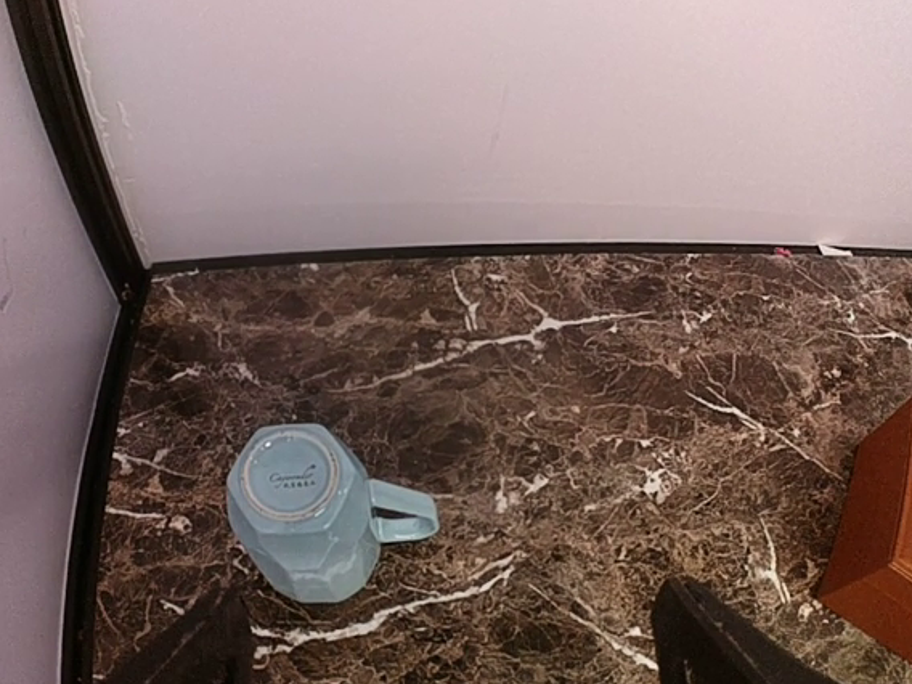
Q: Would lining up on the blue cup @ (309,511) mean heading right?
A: No
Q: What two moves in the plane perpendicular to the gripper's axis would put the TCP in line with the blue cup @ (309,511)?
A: 0.064 metres to the left and 0.085 metres down
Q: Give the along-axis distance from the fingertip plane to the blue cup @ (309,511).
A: 0.119 metres
